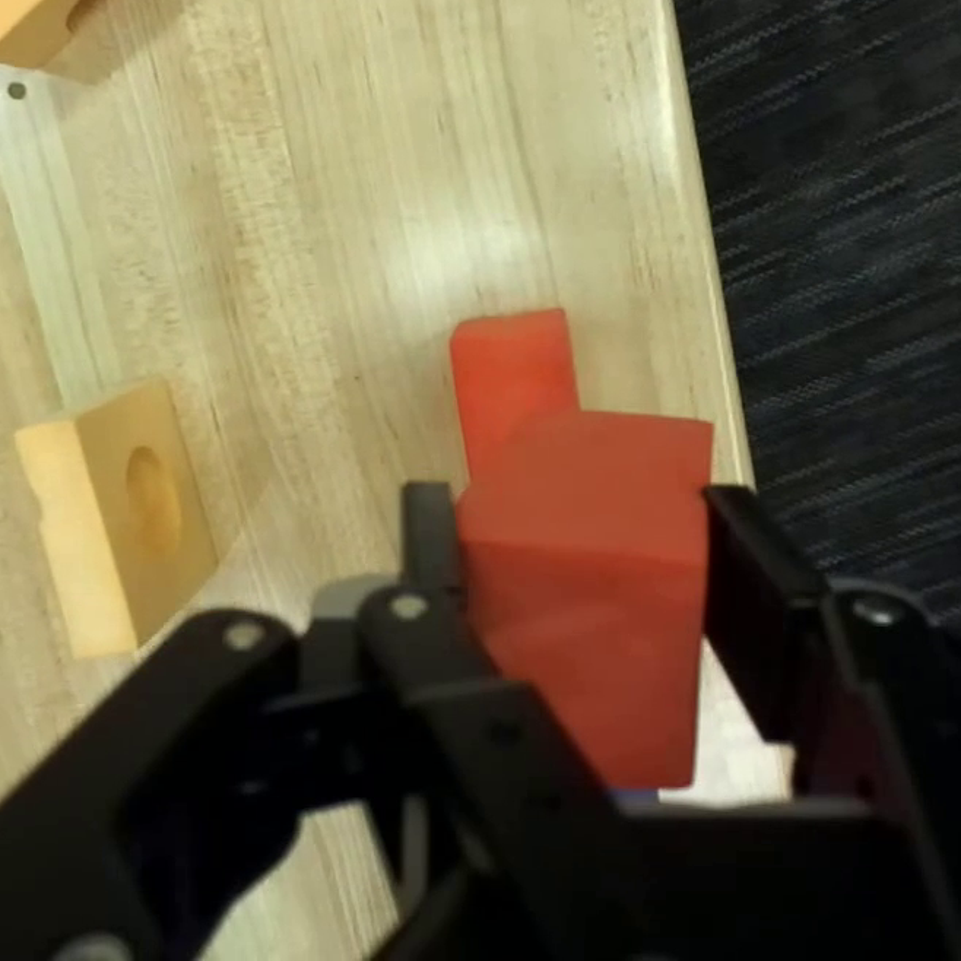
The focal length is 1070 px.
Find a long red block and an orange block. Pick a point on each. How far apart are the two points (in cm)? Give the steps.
Long red block: at (511, 349), depth ≈ 32.5 cm
Orange block: at (583, 527), depth ≈ 16.0 cm
Gap across the image ≈ 4.1 cm
Depth gap = 32.5 - 16.0 = 16.5 cm
Distance = √(gap across the image² + depth gap²) = √(4.1² + 16.5²) = 17.0 cm
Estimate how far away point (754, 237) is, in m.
1.29
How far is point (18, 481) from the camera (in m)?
0.41
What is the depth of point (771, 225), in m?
1.29
